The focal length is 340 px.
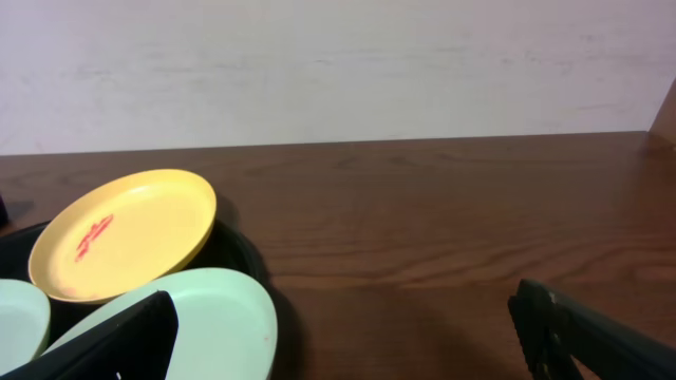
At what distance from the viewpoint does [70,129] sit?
59.2 centimetres

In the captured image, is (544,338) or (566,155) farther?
(566,155)

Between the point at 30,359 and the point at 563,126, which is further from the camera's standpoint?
the point at 563,126

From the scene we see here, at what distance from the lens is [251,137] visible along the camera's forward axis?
1.991 feet

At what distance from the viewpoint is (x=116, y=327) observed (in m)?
0.075

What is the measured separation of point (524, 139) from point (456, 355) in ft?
1.595

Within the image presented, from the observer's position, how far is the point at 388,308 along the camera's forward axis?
1.019 ft

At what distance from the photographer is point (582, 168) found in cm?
52.3

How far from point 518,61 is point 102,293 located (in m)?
0.634

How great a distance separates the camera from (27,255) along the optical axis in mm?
372

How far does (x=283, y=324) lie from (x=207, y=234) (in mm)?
125

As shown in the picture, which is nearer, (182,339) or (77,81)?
(182,339)

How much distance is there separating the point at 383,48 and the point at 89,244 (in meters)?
0.469

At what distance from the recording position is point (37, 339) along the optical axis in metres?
0.269

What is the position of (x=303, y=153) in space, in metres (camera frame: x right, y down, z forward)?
(-0.055, -0.061, 0.601)

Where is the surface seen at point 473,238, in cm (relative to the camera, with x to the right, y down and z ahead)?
(15.9, 5.7, 39.2)

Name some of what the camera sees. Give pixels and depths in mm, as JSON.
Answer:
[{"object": "blue plate", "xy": [211, 323], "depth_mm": 285}, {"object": "yellow plate", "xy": [120, 232], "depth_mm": 377}]

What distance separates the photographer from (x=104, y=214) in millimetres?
391
